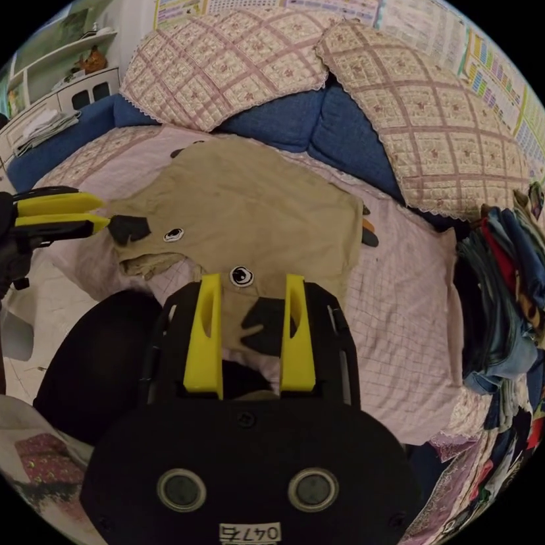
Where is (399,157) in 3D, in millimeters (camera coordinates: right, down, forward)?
(407, -361, 439)

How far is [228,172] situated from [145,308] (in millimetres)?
359

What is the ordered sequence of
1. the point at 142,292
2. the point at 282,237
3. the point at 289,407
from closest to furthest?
the point at 289,407, the point at 142,292, the point at 282,237

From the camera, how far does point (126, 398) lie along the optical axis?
151mm

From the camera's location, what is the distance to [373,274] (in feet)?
1.192

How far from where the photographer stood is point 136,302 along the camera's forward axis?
221mm

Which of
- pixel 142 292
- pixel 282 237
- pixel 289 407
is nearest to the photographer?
pixel 289 407

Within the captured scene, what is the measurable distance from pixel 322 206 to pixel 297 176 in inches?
4.96

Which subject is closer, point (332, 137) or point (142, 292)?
point (142, 292)

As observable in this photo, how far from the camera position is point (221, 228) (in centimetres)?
32.7

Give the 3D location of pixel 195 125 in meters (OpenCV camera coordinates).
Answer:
(-0.286, -0.576, 0.544)

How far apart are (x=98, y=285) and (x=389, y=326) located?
58.4cm

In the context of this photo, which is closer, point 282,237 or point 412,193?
point 282,237

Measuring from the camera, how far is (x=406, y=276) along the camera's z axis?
38.7cm

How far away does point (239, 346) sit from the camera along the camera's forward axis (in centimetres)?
24.6

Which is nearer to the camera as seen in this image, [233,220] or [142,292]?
[142,292]

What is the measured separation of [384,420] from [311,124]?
0.841 meters

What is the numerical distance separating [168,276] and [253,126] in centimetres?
59.4

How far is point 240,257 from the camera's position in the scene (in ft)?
1.006

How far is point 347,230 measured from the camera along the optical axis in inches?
15.35

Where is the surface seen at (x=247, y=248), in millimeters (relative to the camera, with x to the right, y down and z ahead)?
(-43, -42, 316)

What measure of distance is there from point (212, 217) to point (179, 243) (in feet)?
0.271

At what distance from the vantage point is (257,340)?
25.3 cm
